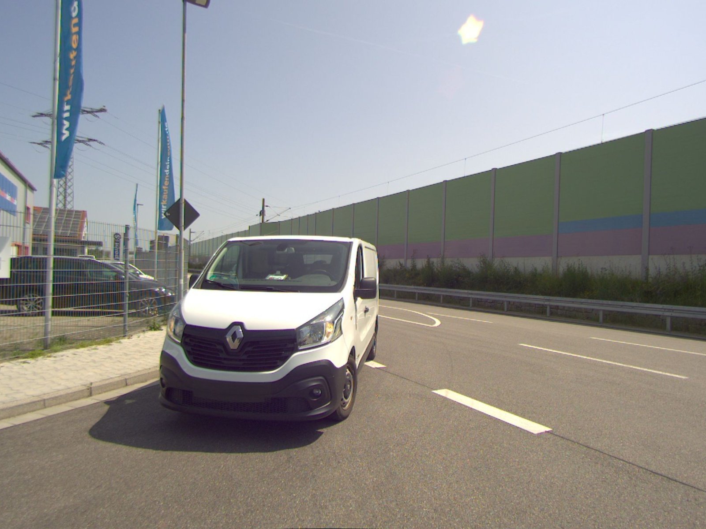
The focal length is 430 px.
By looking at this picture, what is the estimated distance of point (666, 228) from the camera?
16425 mm

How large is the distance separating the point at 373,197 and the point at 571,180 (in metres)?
16.3

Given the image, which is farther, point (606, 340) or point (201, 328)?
point (606, 340)

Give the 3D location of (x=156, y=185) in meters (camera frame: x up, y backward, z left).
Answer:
(3.28, -18.41, 8.51)

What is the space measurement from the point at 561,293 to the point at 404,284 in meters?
8.50

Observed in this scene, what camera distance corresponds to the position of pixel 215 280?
4997 millimetres

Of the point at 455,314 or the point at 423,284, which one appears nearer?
the point at 455,314

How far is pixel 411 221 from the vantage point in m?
29.5

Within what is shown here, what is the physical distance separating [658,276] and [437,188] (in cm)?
1333

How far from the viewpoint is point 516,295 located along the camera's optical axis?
59.6 ft

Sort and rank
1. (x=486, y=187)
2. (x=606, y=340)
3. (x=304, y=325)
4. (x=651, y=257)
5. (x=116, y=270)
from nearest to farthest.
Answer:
(x=304, y=325), (x=116, y=270), (x=606, y=340), (x=651, y=257), (x=486, y=187)

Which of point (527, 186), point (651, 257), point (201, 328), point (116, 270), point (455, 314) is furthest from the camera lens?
point (527, 186)

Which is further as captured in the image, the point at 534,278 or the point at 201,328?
the point at 534,278

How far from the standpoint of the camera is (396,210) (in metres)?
31.0

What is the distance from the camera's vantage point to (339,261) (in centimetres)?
607

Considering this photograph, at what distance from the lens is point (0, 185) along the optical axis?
85.9 feet

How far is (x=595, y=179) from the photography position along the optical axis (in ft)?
61.4

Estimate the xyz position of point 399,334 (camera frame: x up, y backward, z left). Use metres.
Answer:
(-1.53, -9.87, -1.04)

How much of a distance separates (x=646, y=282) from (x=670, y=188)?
3453 millimetres

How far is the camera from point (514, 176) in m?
22.3

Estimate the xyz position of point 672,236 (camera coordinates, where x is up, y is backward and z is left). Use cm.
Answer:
(95, -1624, -1148)

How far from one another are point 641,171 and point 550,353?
12795mm

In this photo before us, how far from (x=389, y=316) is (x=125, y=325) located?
7.35 meters
